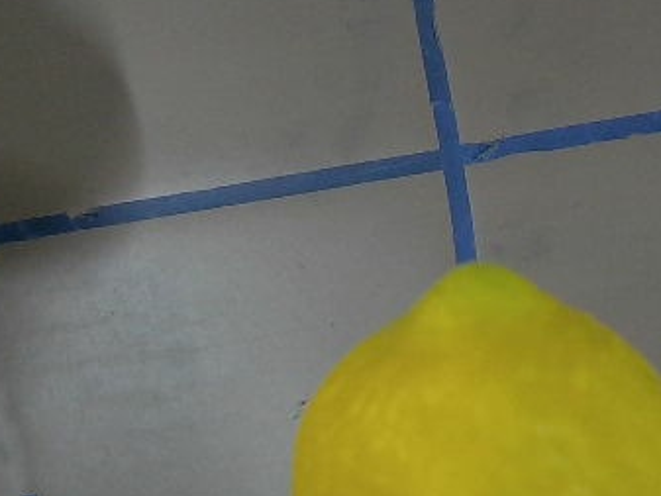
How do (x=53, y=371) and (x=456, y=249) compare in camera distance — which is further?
(x=53, y=371)

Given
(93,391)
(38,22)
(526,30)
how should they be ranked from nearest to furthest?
(526,30) < (38,22) < (93,391)

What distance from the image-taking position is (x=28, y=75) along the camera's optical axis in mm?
451

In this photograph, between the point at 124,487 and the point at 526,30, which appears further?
the point at 124,487

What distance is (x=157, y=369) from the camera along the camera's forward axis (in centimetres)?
46.9

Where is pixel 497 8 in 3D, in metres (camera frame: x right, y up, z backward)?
(0.076, 0.110, -0.416)

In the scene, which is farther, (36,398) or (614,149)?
(36,398)

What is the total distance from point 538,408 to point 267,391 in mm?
351

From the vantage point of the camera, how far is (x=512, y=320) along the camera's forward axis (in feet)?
0.434

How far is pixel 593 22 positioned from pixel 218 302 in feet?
0.734

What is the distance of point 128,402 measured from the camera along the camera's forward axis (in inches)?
18.66

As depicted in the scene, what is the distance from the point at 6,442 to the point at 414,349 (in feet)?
1.328

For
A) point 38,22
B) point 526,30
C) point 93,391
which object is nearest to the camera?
point 526,30

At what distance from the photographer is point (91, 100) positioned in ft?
1.474

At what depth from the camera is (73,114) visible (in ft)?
1.482

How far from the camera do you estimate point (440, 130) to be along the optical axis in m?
0.429

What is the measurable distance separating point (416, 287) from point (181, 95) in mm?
145

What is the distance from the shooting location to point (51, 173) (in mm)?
458

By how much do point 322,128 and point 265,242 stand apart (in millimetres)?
62

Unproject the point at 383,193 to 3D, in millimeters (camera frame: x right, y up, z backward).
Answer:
(25, 26, -438)

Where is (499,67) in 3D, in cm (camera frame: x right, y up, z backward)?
(7.8, 8.4, -42.1)

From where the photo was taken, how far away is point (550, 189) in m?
0.427

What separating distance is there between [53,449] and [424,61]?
273mm
